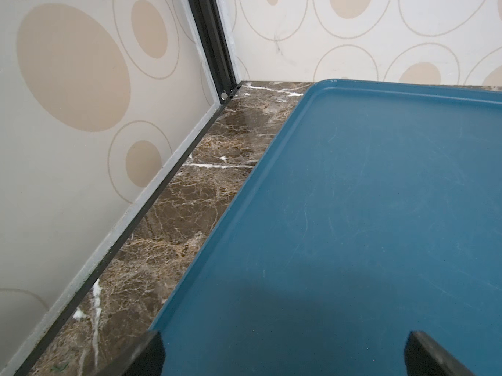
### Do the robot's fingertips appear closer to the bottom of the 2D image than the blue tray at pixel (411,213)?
yes

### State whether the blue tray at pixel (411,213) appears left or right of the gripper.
right

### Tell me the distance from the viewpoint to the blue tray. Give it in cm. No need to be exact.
21 centimeters

